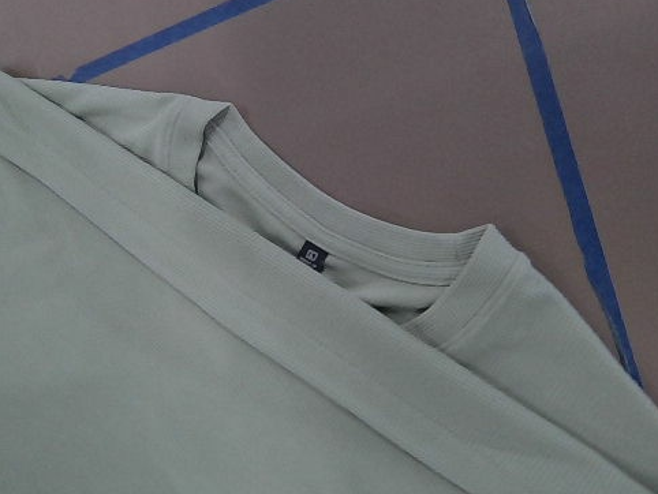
3D distance between the surface at (243,366) and the surface at (309,486) = 70 millimetres
the surface at (230,397) observed depth = 348 millimetres
lens-to-surface at (309,486) distance = 331 millimetres
true distance the surface at (230,397) to the surface at (133,176) = 136 millimetres
